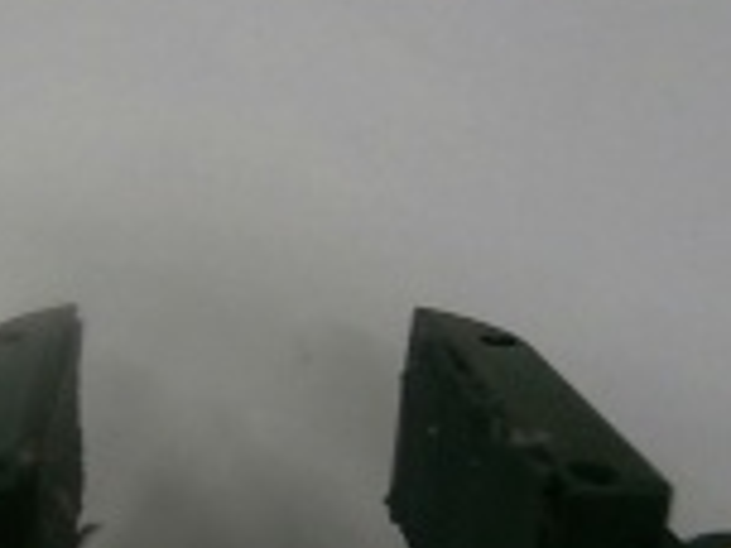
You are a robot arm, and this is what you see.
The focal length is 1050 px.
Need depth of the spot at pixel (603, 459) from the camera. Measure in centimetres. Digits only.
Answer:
7.8
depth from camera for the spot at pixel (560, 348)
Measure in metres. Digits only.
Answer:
0.138
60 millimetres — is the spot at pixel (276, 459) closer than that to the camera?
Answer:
nope
